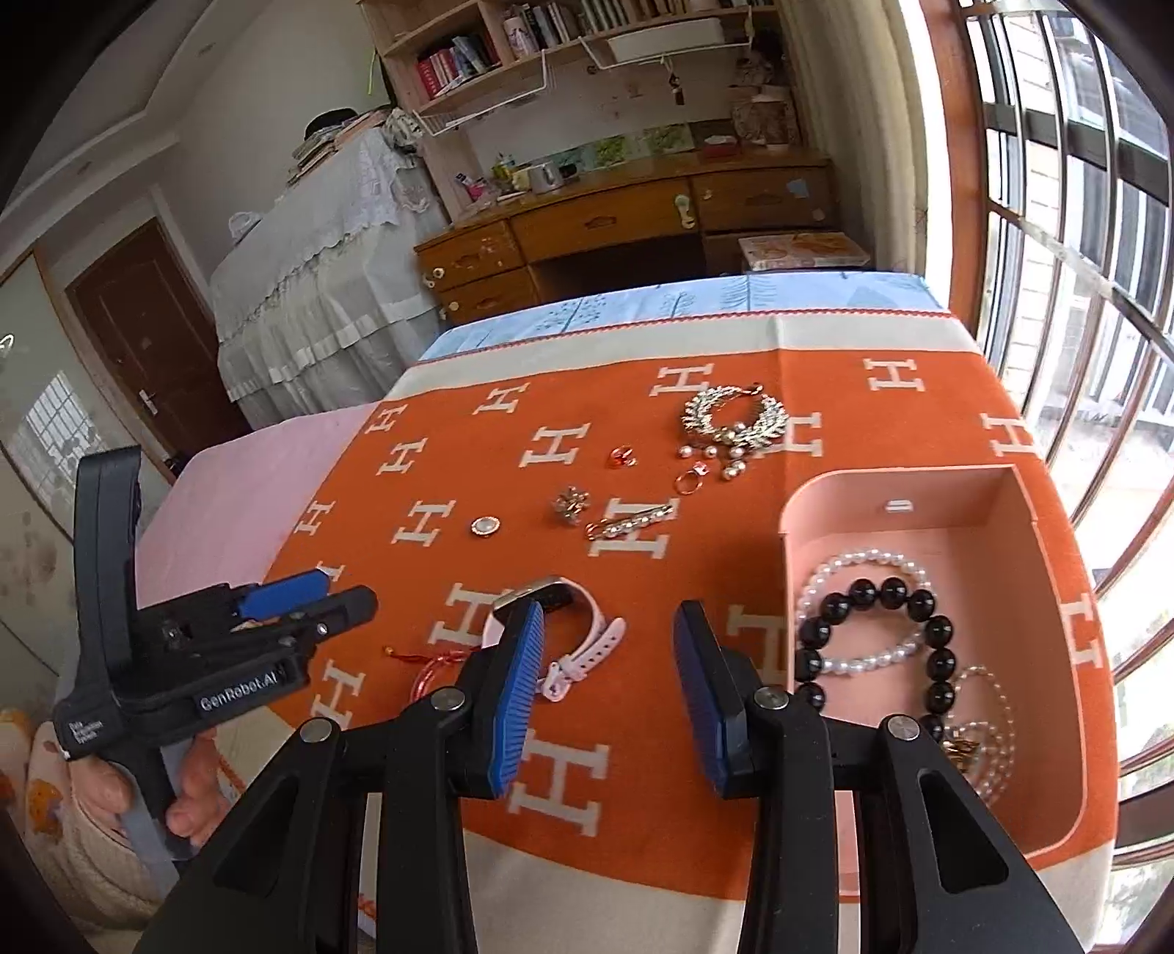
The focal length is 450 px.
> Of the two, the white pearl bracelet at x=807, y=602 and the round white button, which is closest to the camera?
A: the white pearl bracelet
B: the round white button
A
